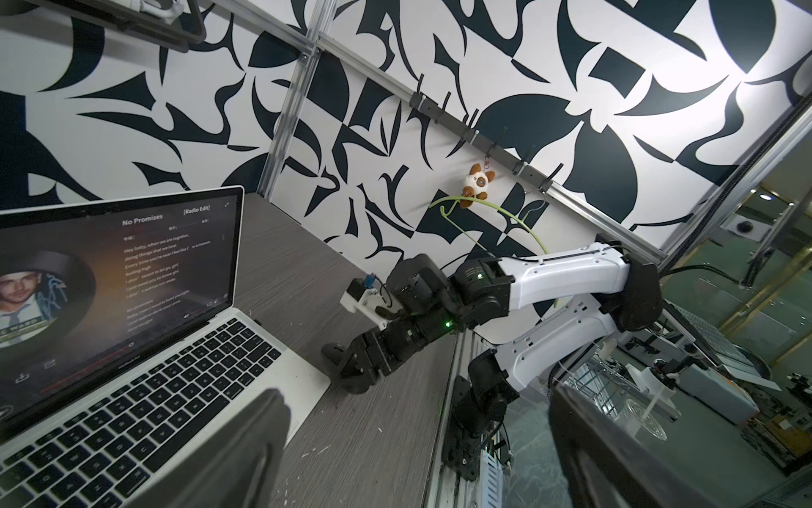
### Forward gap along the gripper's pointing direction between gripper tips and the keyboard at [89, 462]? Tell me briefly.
0.096 m more.

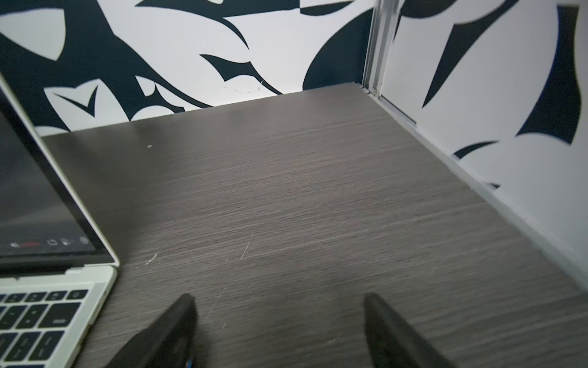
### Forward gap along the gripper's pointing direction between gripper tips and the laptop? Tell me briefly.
0.071 m more.

